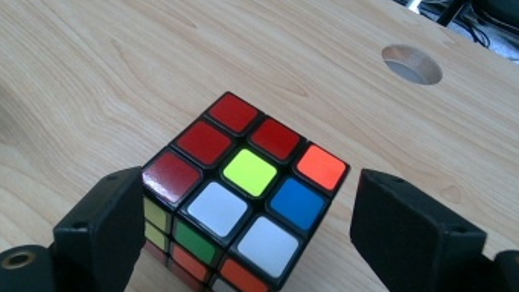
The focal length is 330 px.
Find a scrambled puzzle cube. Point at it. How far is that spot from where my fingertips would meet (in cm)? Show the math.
Where the fingertips would meet: at (241, 195), depth ~ 11.2 cm
Scrambled puzzle cube: at (241, 180), depth ~ 8.9 cm
Ahead = object depth - fingertip depth = 8.9 - 11.2 = -2.3 cm
Right of the fingertips ~ -0.2 cm
Down from the fingertips ~ -0.5 cm
Distance = sqrt(ahead**2 + right**2 + down**2) = sqrt((-2.3)**2 + (-0.2)**2 + (-0.5)**2) = 2.4 cm
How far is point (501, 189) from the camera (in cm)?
20.1
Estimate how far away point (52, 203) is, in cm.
15.3
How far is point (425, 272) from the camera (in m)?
0.070
